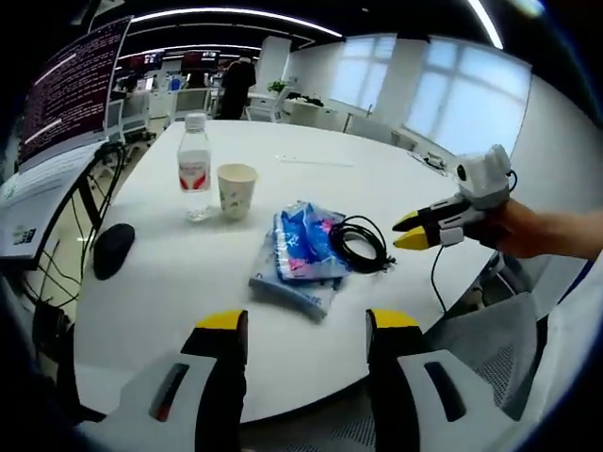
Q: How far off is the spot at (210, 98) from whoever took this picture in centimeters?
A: 195 centimetres
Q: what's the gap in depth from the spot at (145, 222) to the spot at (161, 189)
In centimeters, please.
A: 8 centimetres
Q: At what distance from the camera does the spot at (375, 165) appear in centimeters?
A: 81 centimetres
